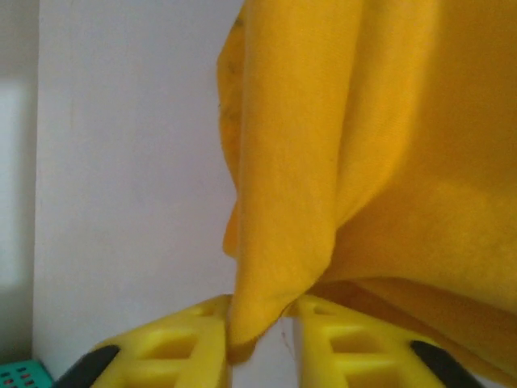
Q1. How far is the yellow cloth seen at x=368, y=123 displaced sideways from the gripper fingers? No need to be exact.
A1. 3 cm right

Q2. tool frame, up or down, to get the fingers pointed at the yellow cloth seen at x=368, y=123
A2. Up

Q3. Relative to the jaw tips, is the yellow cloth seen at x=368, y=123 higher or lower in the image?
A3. Higher

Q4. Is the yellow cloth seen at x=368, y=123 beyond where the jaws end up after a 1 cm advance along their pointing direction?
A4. Yes

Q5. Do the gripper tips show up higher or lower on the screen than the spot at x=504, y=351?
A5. Higher

